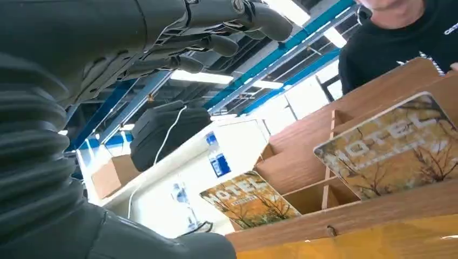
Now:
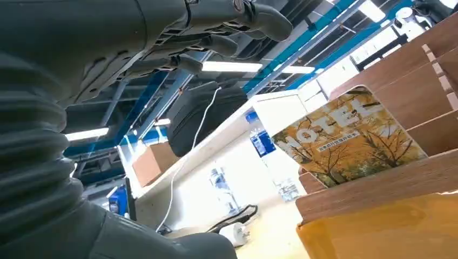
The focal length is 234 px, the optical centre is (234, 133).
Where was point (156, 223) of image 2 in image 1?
hidden
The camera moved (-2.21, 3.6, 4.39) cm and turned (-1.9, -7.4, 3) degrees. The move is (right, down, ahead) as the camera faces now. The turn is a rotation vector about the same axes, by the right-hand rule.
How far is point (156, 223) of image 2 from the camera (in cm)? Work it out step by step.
Same point in image 1: hidden, so can't triangulate
Depth: about 117.1 cm
